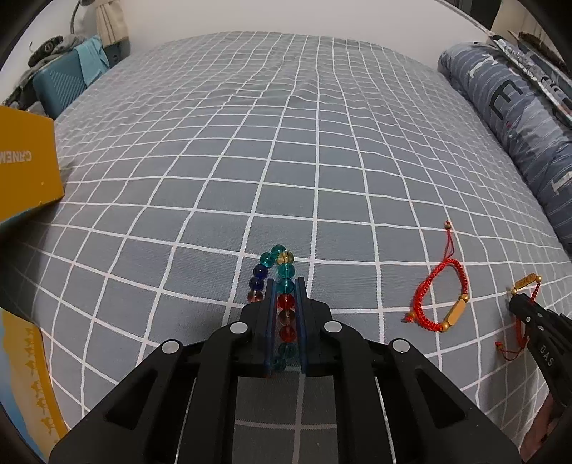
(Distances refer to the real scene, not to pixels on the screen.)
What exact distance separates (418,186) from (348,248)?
5.31 inches

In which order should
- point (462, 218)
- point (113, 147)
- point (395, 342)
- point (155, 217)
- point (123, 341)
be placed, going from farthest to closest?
point (113, 147) > point (462, 218) > point (155, 217) > point (123, 341) > point (395, 342)

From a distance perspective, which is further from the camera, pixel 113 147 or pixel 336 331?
pixel 113 147

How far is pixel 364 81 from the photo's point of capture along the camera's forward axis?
421 mm

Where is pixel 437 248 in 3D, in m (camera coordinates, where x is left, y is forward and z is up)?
(-0.137, 0.163, -0.013)

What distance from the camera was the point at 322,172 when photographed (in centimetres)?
20.8

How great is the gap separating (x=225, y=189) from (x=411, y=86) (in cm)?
63.7

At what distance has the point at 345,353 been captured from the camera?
60 mm

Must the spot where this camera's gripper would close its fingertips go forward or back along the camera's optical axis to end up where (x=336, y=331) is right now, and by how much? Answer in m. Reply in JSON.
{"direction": "back", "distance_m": 0.060}

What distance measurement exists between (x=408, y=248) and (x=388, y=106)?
353 millimetres

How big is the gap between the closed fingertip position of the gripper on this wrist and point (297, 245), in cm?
4.0

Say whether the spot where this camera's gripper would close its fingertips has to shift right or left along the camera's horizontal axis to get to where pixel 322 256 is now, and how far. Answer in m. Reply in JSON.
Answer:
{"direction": "right", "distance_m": 0.027}

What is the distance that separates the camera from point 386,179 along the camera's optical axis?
0.213m

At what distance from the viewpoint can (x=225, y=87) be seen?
346mm

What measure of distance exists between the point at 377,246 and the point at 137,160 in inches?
10.73

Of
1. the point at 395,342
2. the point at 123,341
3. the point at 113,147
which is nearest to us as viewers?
the point at 395,342

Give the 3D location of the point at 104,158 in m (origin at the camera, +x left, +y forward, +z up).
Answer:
(0.253, 0.217, 0.107)

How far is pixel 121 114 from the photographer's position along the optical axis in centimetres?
30.4

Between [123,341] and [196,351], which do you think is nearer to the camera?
[196,351]

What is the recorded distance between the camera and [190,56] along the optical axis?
1.549 feet

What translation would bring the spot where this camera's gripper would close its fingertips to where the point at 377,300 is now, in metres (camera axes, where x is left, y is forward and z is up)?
(-0.063, 0.004, -0.010)

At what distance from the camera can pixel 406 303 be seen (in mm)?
133

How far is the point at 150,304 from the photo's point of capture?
12.1cm

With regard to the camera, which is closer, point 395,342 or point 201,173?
point 395,342

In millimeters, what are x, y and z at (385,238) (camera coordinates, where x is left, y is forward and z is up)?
(-82, 166, -4)

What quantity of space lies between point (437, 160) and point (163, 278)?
1.212 feet

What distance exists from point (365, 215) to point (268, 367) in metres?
0.153
